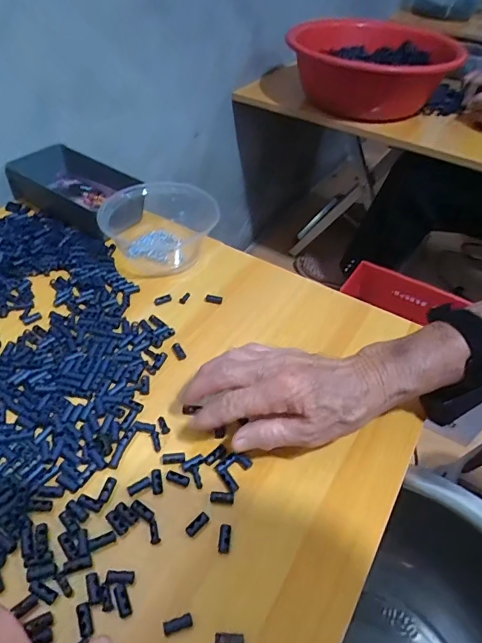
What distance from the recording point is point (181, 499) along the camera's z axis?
1.102ft

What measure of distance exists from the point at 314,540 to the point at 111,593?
0.144 m

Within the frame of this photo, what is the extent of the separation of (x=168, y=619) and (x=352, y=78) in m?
0.833

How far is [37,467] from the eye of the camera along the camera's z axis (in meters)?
0.342

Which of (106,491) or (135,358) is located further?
(135,358)

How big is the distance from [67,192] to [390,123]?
61.5 centimetres

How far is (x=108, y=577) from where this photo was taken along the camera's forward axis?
293mm

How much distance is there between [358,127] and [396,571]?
755 mm

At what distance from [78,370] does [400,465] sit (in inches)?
11.73

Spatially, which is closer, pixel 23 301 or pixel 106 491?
pixel 106 491

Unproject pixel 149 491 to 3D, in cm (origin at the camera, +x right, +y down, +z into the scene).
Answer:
(-7.1, 13.2, 33.8)

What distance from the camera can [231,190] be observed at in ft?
4.075

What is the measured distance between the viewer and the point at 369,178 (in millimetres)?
1051

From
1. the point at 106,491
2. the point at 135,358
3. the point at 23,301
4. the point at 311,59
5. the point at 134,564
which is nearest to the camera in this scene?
the point at 134,564

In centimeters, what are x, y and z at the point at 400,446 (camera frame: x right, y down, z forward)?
(13.5, 10.7, 37.1)

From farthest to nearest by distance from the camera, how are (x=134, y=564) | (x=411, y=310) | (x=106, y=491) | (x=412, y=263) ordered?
(x=412, y=263) > (x=411, y=310) > (x=106, y=491) > (x=134, y=564)

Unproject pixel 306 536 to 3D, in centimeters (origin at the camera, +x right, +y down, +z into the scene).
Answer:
(4.8, 15.8, 32.0)

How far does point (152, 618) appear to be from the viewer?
0.280m

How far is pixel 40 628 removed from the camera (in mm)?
272

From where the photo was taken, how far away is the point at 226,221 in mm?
1388

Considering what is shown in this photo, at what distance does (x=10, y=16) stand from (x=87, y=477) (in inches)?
21.53

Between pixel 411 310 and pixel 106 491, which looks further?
pixel 411 310

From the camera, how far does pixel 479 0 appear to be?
119.1 cm
